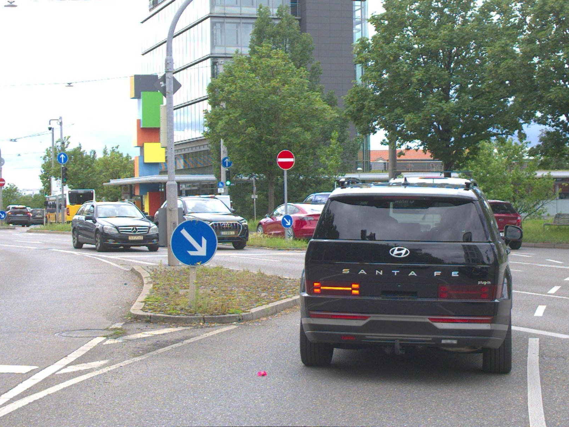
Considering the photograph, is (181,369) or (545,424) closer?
(545,424)

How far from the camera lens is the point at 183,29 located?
78.5ft

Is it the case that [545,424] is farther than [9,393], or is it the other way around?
[9,393]

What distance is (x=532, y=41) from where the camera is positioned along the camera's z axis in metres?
39.9

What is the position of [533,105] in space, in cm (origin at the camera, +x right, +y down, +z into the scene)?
(776, -335, 3812)

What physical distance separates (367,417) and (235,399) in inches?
45.1

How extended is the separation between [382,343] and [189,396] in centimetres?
166

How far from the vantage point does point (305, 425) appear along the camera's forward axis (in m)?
9.13

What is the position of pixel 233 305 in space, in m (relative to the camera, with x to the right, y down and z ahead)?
(-0.71, 1.27, 16.95)

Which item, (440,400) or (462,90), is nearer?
(440,400)

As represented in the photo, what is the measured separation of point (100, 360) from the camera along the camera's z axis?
40.3 ft

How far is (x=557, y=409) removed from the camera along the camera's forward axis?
32.0 ft

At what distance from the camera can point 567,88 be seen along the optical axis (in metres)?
37.5

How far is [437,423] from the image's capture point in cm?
921

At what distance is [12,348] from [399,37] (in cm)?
3387

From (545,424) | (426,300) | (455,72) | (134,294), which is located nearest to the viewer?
(545,424)

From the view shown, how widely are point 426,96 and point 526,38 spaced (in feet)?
25.2

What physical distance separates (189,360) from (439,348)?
339 centimetres

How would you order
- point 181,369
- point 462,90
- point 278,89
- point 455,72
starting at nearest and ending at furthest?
point 181,369
point 462,90
point 455,72
point 278,89

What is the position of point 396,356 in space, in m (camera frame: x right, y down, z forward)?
(0.90, 1.13, 9.75)

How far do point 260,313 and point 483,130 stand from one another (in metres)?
29.6

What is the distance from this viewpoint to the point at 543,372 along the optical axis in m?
11.9

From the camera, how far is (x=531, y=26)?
40.5m
